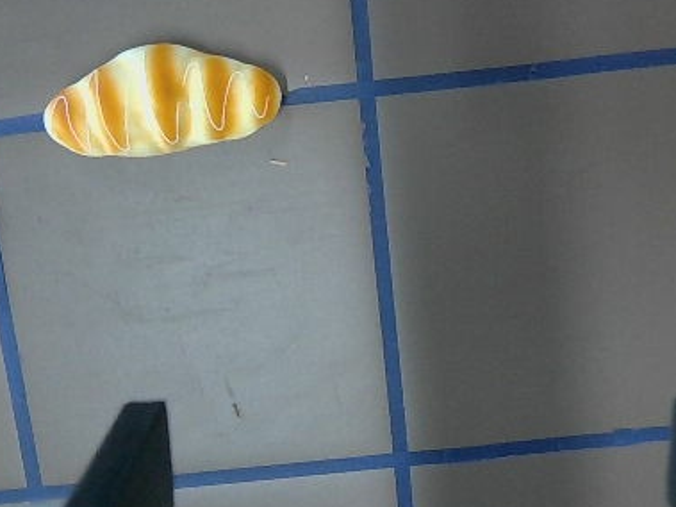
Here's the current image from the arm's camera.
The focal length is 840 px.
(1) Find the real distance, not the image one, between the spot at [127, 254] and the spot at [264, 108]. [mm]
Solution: 130
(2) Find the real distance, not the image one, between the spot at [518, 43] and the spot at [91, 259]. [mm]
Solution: 293
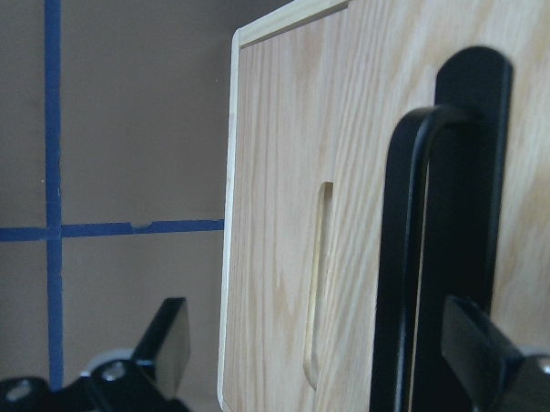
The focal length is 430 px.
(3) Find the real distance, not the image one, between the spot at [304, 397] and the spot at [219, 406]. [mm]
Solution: 184
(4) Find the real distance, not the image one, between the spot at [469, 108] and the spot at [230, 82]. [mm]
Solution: 238
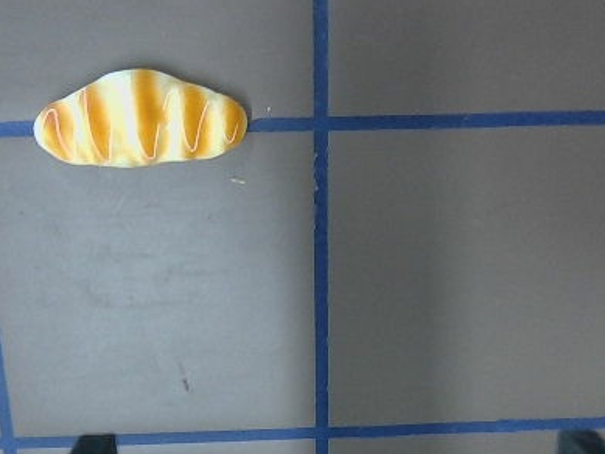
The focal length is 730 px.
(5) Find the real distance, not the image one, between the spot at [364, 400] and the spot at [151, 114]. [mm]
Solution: 267
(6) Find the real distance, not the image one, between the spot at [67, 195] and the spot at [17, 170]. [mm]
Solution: 37
